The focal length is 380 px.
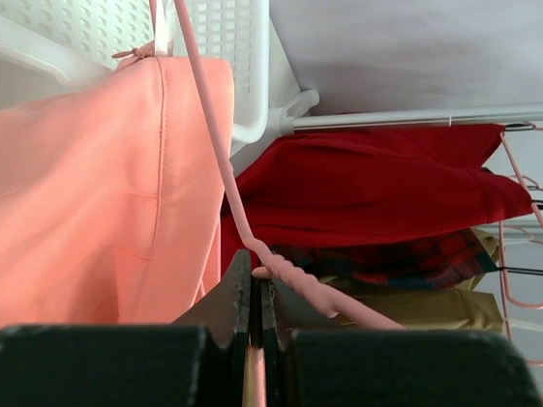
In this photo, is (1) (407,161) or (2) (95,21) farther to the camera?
(1) (407,161)

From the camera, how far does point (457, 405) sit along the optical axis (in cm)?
3.0

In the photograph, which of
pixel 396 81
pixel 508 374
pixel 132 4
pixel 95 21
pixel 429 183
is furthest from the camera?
pixel 396 81

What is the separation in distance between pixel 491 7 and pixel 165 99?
1.764 feet

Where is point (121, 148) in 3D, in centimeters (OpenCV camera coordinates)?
(-7.6, -2.8, 18.9)

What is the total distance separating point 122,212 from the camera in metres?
0.206

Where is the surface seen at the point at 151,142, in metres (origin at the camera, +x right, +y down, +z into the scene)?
(-0.062, -0.031, 0.193)

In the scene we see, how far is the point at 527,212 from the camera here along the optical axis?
14.12 inches

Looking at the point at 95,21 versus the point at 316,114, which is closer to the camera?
the point at 95,21

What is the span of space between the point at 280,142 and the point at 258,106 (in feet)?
0.303

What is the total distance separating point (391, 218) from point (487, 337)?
1.245 feet

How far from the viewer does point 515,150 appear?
67.6cm

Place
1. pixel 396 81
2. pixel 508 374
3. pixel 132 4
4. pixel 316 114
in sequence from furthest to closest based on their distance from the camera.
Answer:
pixel 316 114 > pixel 396 81 > pixel 132 4 > pixel 508 374

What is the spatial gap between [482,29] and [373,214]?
14.45 inches

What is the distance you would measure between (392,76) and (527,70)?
20.2cm

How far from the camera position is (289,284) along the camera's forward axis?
0.110 meters

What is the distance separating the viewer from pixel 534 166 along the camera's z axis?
700mm

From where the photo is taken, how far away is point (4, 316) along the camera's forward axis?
187 millimetres

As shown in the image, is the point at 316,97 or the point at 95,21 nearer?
the point at 95,21

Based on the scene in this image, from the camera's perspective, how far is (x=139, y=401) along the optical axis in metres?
0.030

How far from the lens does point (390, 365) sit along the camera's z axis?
0.032 metres

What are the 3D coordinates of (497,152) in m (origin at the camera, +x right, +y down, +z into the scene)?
(0.392, -0.089, 0.663)
